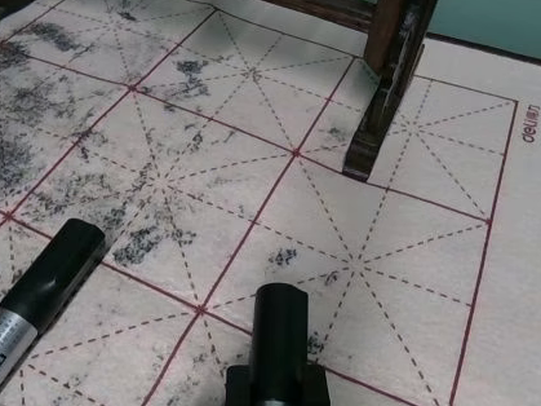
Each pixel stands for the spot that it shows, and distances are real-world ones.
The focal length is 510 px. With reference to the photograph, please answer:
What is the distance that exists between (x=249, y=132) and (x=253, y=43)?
3.27 inches

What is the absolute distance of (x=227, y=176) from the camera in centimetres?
24.9

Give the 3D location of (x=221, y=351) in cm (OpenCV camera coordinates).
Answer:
(-1.9, 5.7, 19.3)

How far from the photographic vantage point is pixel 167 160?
0.253m

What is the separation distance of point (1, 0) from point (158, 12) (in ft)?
0.317

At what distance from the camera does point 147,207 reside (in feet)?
0.768

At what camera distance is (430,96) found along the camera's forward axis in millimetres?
301

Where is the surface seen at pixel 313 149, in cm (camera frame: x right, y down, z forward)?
(2.2, -2.8, 26.7)

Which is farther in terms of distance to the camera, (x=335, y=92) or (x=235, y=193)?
(x=335, y=92)

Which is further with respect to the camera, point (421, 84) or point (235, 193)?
point (421, 84)

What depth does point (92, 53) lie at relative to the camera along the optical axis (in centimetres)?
30.5

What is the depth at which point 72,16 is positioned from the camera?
329 mm

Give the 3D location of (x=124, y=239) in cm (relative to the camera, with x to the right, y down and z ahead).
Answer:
(-6.4, 1.6, 22.2)

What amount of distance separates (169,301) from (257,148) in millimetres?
96

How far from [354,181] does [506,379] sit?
0.361 ft

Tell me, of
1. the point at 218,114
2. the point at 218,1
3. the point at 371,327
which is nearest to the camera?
the point at 371,327

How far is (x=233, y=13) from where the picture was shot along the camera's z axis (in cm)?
34.3

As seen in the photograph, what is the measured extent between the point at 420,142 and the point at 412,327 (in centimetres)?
11.2

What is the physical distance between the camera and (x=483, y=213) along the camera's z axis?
0.802 ft

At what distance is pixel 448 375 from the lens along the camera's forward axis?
19.1cm

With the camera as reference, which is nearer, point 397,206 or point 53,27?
point 397,206

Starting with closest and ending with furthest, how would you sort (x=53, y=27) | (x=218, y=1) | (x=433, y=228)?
(x=433, y=228), (x=53, y=27), (x=218, y=1)

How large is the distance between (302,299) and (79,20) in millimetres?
254
